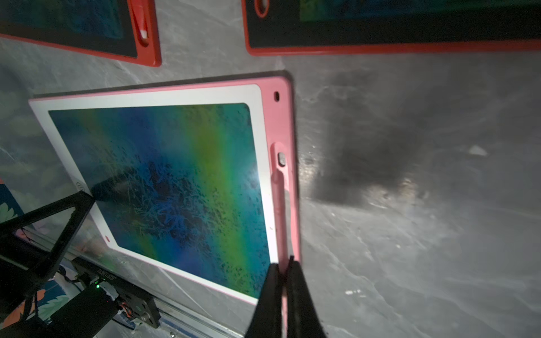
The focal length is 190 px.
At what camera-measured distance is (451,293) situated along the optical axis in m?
0.111

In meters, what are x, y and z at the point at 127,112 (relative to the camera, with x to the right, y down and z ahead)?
(-0.112, -0.039, 0.145)

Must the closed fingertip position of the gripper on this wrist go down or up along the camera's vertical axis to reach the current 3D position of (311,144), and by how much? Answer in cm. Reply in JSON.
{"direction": "up", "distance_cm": 6.3}

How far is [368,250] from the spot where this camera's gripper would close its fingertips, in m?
0.065

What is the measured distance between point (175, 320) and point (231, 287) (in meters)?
0.176

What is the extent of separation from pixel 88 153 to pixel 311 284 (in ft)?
0.792

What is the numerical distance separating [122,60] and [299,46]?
0.394 feet

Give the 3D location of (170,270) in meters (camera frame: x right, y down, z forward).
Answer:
(-0.120, 0.114, 0.223)

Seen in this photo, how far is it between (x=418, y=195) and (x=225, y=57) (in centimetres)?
12.3

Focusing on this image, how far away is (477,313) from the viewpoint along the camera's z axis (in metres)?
0.110

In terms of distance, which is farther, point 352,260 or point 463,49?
point 352,260

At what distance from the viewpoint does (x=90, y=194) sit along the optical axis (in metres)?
0.225

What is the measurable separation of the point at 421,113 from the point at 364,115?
2.3 centimetres

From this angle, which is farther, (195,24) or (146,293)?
(146,293)

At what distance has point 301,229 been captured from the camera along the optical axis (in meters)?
0.132

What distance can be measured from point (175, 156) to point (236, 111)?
0.066 m

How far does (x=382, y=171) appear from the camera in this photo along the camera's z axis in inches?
3.89

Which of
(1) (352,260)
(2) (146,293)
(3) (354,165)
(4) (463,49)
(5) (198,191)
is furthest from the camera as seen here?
(2) (146,293)

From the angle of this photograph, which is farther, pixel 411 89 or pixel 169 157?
pixel 169 157

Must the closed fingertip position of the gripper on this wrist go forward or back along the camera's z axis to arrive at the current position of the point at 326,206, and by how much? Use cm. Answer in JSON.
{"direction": "forward", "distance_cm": 2.4}

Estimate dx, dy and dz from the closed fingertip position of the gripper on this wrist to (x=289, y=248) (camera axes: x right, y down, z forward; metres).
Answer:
(0.012, 0.005, 0.045)

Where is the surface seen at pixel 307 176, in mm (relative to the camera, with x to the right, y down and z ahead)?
(21, 5, 115)

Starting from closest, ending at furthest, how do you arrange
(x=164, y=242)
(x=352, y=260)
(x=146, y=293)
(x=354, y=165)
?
(x=354, y=165) → (x=352, y=260) → (x=164, y=242) → (x=146, y=293)

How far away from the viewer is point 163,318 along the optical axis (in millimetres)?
298

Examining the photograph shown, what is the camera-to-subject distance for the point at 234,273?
0.176 m

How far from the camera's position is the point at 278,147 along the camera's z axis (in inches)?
4.42

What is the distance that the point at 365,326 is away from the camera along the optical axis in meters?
0.146
